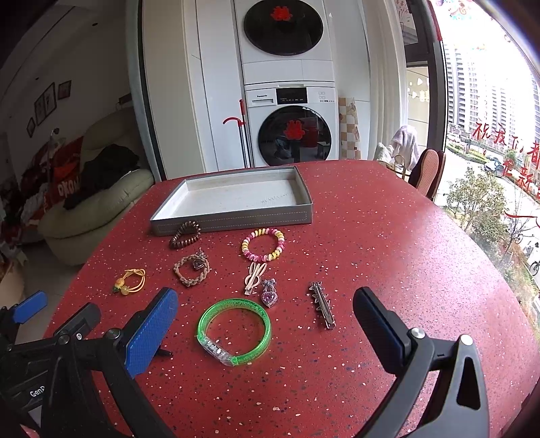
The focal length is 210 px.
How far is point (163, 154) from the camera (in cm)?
106.9
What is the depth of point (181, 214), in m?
0.418
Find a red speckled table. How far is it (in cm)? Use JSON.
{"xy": [388, 269], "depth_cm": 23.6}
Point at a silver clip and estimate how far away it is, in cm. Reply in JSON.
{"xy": [321, 305], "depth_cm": 20.4}
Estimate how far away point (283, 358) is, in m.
0.166
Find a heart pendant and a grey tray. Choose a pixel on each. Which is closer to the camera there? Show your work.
Heart pendant: at (269, 292), depth ≈ 22.5 cm
Grey tray: at (236, 220), depth ≈ 34.0 cm
Comparison: 22.5 < 34.0
Closer: heart pendant
